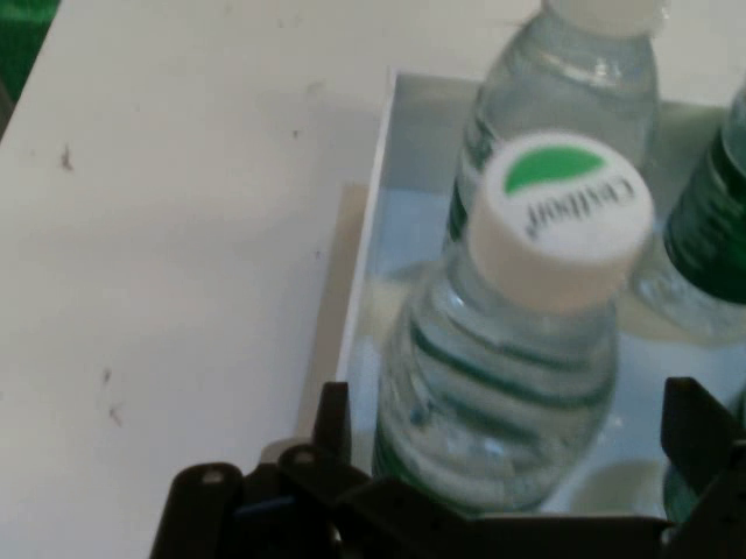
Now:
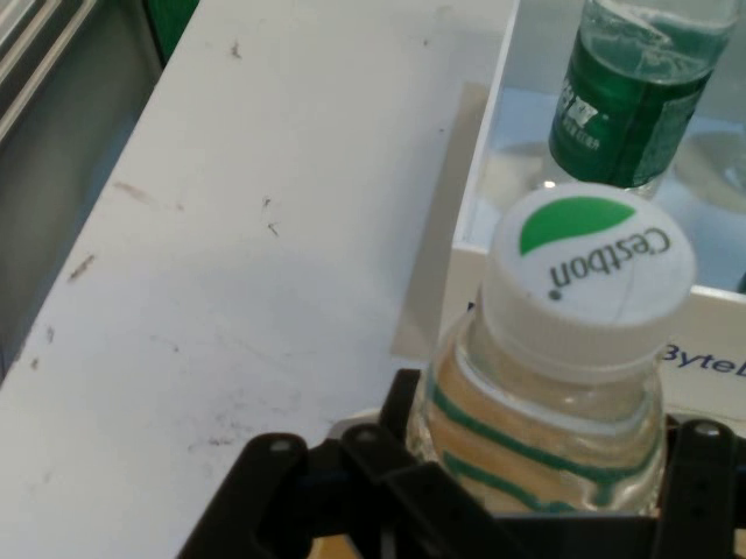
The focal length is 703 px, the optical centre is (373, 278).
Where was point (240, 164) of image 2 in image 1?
[73, 323]
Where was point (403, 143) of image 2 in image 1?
[275, 273]
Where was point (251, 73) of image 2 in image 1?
[86, 190]
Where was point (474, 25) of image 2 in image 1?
[351, 105]
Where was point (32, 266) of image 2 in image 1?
out of view
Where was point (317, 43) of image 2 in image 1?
[167, 142]
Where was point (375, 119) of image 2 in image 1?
[240, 242]
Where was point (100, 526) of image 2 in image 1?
out of view
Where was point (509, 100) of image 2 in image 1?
[395, 208]
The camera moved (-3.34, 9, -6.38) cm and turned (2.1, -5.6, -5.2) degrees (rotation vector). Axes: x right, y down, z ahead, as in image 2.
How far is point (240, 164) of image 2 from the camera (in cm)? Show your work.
Match in image 1: (73, 323)
Lens distortion: small
With the camera's turn undone = (73, 323) rotated by (-2.1, 5.6, 5.2) degrees = (147, 323)
Shift in y = 323 - 164 = 159 px
Pixels from centre = 323 - 278 = 45 px
Depth = (focal length × move down - pixels from centre × move ahead) / shift = (703 × 9 - 45 × (-6.38)) / 159 = (6327 - (-287.1)) / 159 = 6614.1 / 159 = 41.6 cm
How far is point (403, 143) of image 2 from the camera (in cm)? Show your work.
Match in image 1: (275, 273)
Lens distortion: small
With the camera's turn undone = (275, 273) rotated by (-2.1, 5.6, 5.2) degrees = (344, 293)
Shift in y = 293 - 143 = 150 px
Pixels from centre = 293 - 278 = 15 px
Depth = (focal length × move down - pixels from centre × move ahead) / shift = (703 × 9 - 15 × (-6.38)) / 150 = (6327 - (-95.7)) / 150 = 6422.7 / 150 = 42.8 cm
